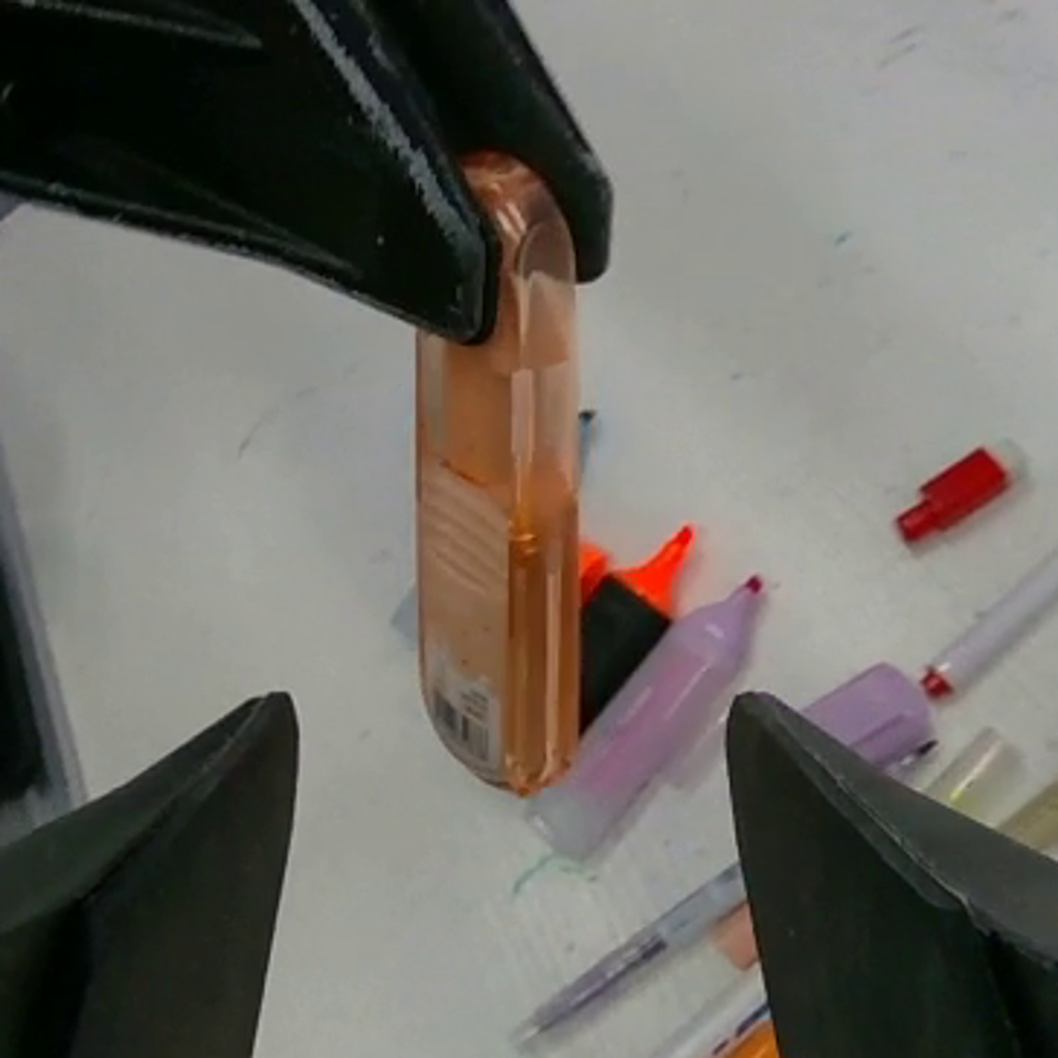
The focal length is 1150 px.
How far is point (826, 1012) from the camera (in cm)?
9.6
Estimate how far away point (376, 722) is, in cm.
39.6
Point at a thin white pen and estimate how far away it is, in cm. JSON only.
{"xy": [1050, 582], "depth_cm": 32.4}
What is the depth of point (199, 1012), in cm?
9.7
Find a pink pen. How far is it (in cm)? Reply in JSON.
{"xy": [667, 704], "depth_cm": 34.3}
